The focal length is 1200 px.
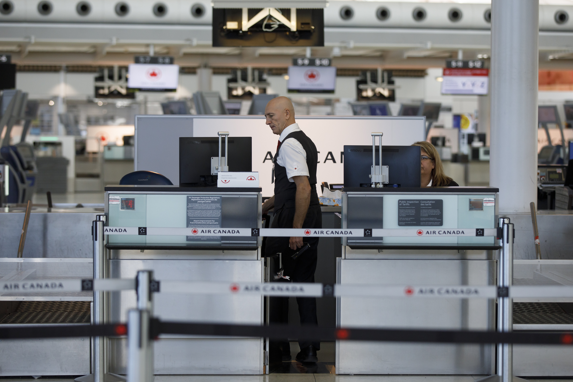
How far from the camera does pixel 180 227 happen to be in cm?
656

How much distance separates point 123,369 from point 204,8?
1687cm

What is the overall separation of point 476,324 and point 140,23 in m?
17.3

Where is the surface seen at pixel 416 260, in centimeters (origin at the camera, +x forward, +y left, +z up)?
(670, -73, -39)

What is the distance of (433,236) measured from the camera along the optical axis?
6348mm

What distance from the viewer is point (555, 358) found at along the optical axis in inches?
259

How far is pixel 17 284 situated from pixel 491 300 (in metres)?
3.13

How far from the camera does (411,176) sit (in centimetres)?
741

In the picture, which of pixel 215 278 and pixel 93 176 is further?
pixel 93 176

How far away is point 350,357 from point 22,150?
1543cm

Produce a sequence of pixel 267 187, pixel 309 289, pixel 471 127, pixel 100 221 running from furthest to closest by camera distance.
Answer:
pixel 471 127 → pixel 267 187 → pixel 100 221 → pixel 309 289

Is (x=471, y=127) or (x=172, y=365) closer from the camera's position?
(x=172, y=365)

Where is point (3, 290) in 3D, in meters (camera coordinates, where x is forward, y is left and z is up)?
(4.40, 1.04, -0.36)

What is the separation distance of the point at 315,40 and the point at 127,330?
35.0ft

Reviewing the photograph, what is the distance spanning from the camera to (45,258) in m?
6.77

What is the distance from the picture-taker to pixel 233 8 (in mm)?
13322

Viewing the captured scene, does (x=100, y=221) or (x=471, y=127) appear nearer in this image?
(x=100, y=221)

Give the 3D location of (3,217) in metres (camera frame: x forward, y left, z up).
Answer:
(8.97, 2.12, -0.20)

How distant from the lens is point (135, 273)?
21.3ft

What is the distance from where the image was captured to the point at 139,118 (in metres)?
12.8

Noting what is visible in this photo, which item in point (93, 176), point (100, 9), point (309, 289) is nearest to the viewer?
point (309, 289)

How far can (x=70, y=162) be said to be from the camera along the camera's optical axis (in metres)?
29.6

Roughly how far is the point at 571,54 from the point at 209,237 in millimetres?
25264
